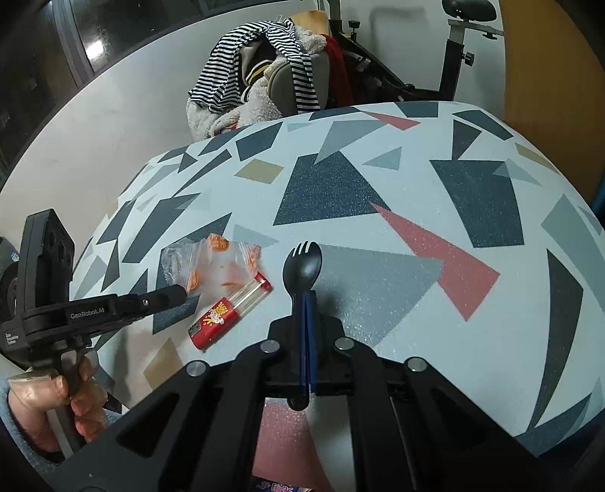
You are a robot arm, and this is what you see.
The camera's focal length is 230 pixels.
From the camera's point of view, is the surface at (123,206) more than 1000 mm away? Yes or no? No
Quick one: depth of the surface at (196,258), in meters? Along the camera's viewing axis, the surface at (196,258) is 0.192 m out.
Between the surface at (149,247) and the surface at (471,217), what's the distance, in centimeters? The surface at (149,247) and the surface at (471,217) are 40.1 cm apart.
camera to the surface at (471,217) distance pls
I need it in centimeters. Measured from the camera, the surface at (471,217) is 17.8 cm away.
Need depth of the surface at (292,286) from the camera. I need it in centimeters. The surface at (292,286) lies at roughly 13.9 cm from the camera.
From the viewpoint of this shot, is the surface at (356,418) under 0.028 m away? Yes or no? No
